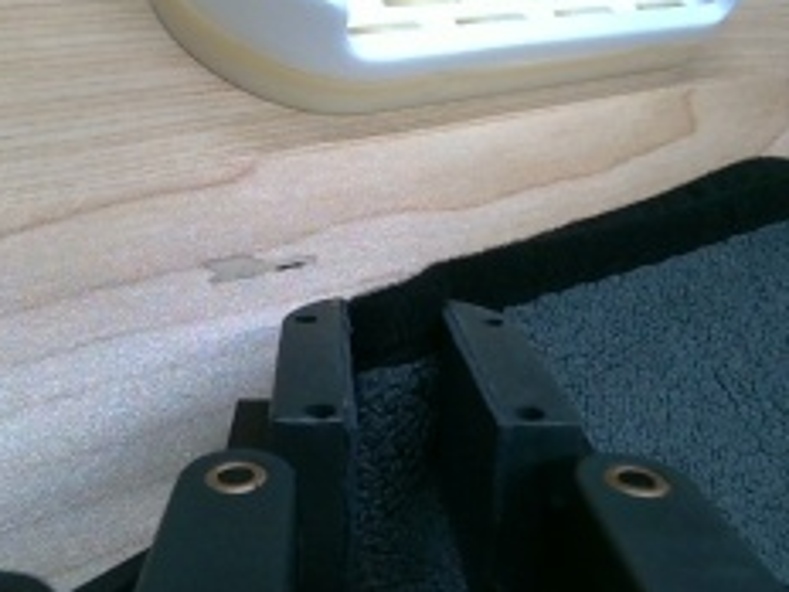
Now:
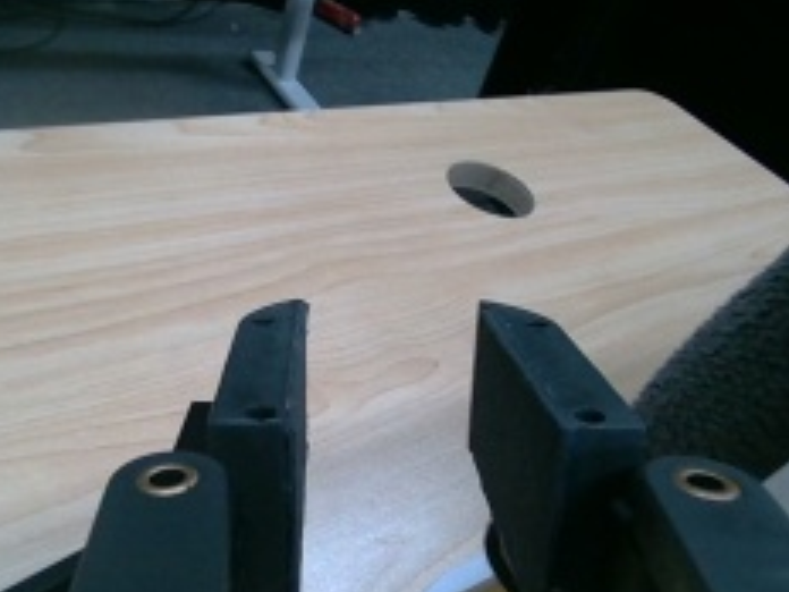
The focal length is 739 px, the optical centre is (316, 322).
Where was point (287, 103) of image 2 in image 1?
out of view
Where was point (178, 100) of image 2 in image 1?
out of view
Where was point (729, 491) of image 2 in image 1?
on the gripper
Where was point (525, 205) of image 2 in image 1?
out of view
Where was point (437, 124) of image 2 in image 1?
out of view
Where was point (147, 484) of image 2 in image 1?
on the gripper
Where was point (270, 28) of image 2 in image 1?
out of view
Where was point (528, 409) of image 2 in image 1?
on the gripper
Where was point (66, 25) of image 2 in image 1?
out of view
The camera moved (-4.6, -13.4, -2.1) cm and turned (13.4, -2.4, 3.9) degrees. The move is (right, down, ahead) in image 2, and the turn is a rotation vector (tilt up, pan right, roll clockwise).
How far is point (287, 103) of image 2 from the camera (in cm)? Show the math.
Match in image 1: out of view, so can't triangulate
Estimated depth ≈ 168.6 cm
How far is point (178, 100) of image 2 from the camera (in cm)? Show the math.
Match in image 1: out of view, so can't triangulate
Estimated depth ≈ 159.7 cm
